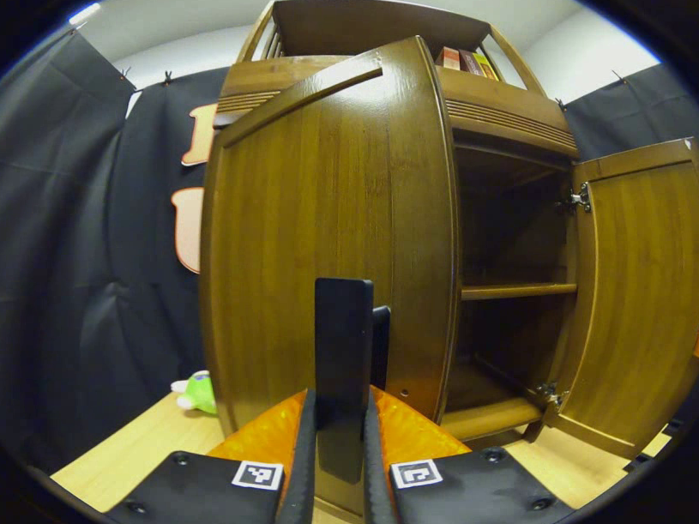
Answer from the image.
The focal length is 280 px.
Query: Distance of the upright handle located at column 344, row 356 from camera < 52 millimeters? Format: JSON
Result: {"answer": false}
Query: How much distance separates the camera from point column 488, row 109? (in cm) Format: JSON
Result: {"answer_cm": 31.1}
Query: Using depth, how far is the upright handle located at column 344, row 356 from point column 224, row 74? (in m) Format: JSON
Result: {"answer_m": 1.281}
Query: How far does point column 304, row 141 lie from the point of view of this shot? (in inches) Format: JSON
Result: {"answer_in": 8.5}
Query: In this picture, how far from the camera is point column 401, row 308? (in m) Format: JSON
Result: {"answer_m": 0.156}
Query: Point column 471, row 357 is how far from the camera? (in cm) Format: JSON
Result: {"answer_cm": 69.5}
